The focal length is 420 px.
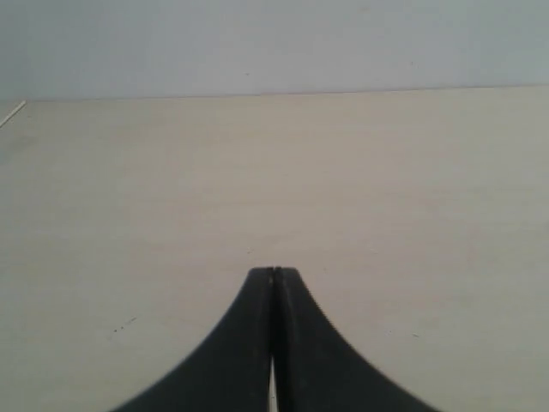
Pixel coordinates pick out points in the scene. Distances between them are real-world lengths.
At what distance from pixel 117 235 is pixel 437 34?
54.5cm

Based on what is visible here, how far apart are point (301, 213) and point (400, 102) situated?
0.315 meters

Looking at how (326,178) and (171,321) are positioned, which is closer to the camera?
(171,321)

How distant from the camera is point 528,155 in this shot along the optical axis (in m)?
0.499

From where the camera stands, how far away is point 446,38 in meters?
0.654

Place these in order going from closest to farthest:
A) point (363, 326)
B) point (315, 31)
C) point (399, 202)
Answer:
point (363, 326), point (399, 202), point (315, 31)

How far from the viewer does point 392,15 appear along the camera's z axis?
0.632m

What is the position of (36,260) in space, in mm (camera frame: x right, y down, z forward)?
(-217, 68, 392)

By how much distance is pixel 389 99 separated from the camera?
0.659 m

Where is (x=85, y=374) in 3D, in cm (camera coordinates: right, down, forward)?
(-13.0, 13.0, 29.6)

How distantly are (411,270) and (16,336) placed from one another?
317 millimetres

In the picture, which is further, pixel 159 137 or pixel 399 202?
pixel 159 137

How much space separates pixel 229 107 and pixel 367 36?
0.238m

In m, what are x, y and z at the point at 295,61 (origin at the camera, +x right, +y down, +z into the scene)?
(0.036, -0.199, 0.671)

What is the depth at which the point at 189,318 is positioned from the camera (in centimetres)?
32.8

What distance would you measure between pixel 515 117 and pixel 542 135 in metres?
0.055

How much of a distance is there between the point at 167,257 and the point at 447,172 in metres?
0.317

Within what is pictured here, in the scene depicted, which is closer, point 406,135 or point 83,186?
point 83,186

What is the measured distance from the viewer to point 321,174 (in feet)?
1.601

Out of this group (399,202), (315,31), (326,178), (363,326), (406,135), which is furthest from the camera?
(315,31)

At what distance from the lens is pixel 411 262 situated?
367 mm

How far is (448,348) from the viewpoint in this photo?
0.979ft

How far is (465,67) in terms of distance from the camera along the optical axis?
68.4 cm
